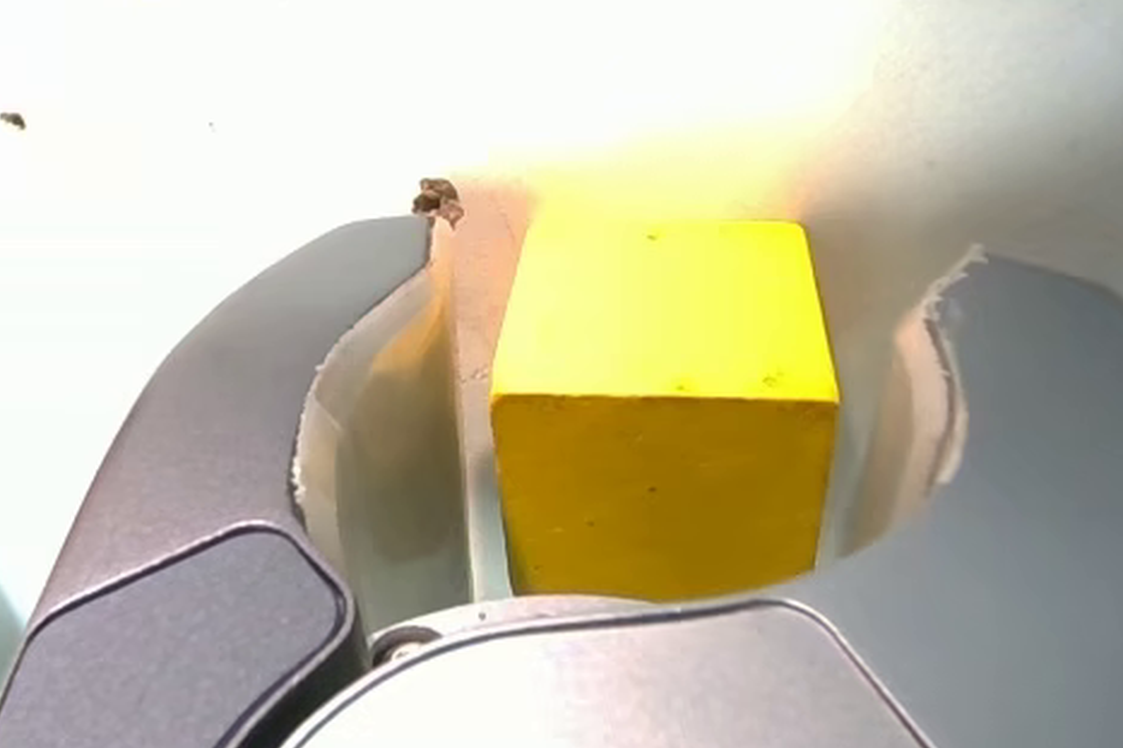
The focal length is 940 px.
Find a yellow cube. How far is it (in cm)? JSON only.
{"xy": [660, 400], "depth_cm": 10.3}
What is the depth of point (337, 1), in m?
0.127
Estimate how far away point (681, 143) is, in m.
0.128
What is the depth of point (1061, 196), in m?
0.121
